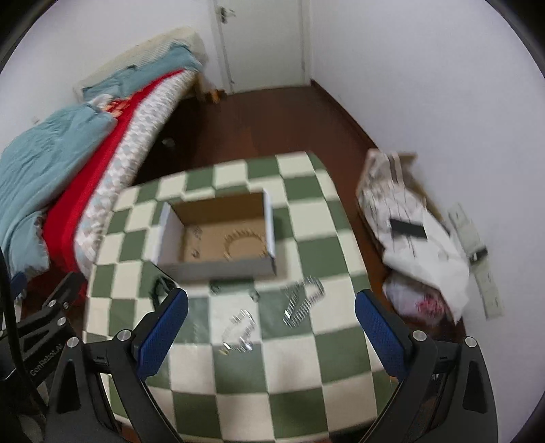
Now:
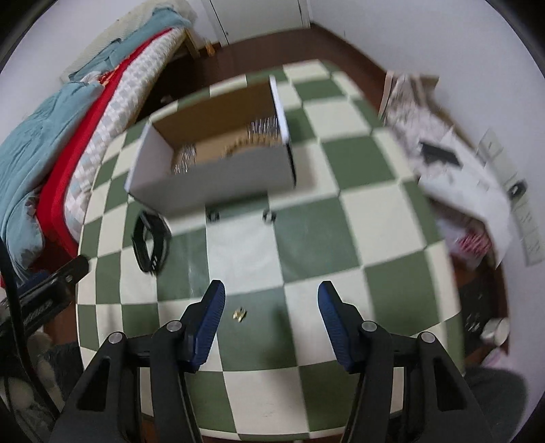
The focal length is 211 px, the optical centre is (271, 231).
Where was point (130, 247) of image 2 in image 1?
[146, 299]
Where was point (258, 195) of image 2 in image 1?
[246, 279]
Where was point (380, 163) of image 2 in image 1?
[338, 260]
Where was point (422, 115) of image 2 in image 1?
[396, 192]
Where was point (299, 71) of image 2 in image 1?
[290, 162]
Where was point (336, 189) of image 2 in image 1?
[303, 279]
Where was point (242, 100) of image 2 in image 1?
[242, 201]
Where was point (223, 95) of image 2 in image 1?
[227, 197]
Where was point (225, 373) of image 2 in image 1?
[217, 396]
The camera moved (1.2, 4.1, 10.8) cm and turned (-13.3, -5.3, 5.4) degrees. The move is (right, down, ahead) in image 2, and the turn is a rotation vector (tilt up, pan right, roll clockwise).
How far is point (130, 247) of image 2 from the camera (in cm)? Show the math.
In image 1: (146, 299)
Lens distortion: too large to triangulate
Depth ≈ 25.3 cm
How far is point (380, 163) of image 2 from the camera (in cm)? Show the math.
In image 1: (338, 260)
Lens distortion: too large to triangulate
Depth ≈ 21.8 cm
